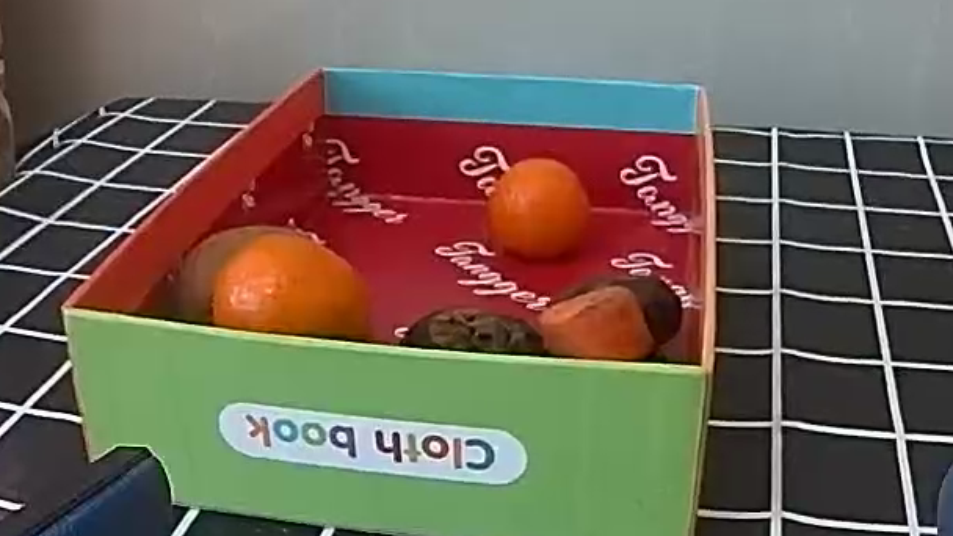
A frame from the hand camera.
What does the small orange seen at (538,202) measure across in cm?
3.9
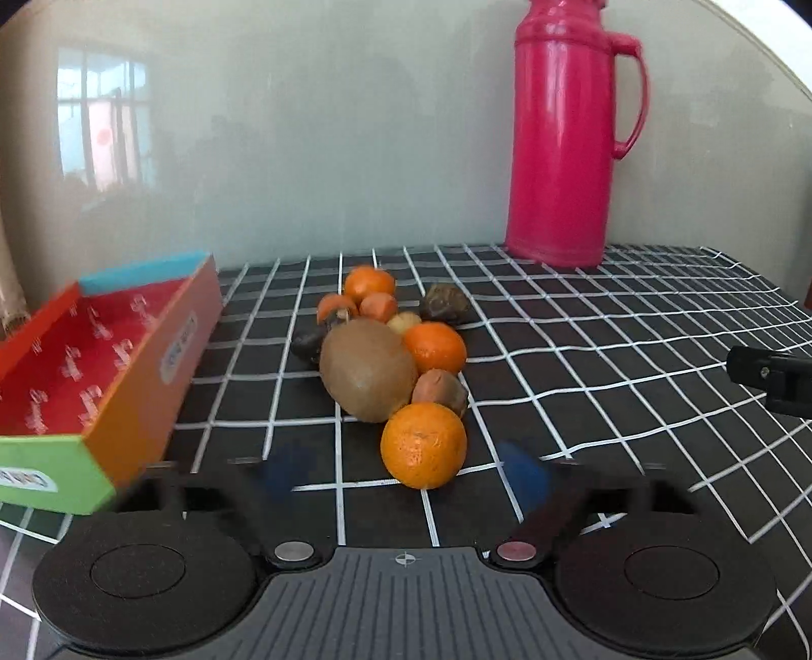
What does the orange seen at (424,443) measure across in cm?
3.8
